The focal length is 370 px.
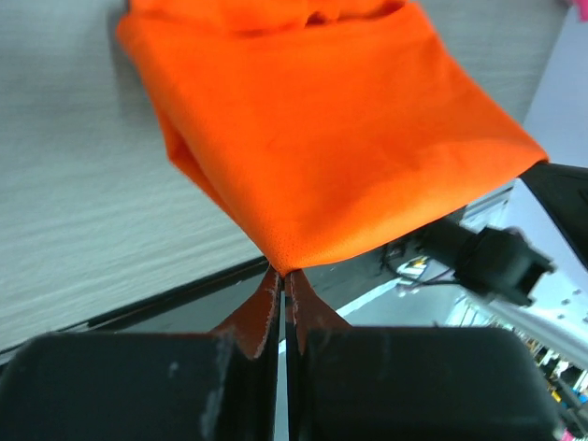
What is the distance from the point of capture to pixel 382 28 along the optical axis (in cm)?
27.4

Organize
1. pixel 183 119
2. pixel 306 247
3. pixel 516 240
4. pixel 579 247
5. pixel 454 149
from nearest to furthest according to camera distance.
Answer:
pixel 306 247, pixel 183 119, pixel 454 149, pixel 579 247, pixel 516 240

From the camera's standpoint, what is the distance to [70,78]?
0.184 metres

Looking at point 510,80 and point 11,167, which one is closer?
point 11,167

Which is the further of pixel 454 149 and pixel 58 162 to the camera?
pixel 454 149

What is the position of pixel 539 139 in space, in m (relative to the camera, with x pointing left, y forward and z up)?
(-0.441, 0.652, 0.145)

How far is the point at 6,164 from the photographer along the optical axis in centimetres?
18.2

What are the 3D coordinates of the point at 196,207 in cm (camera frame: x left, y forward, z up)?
(7.1, 26.7, 0.9)

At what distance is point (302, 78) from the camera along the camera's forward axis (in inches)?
8.80

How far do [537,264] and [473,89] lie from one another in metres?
0.266

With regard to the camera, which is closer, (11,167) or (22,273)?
(11,167)

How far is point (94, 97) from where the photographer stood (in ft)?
0.637

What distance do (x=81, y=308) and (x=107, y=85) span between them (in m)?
0.146

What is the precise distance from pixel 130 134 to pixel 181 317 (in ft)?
0.510

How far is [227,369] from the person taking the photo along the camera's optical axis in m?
0.034

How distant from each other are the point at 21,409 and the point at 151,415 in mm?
10

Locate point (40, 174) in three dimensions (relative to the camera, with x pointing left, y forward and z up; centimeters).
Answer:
(13.5, 19.3, 2.5)

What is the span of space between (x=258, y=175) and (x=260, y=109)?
0.162 ft

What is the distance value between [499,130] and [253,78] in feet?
0.546

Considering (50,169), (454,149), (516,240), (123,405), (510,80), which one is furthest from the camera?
(510,80)

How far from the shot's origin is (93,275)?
238mm

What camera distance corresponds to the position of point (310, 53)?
0.236m

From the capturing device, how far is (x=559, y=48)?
1.906ft
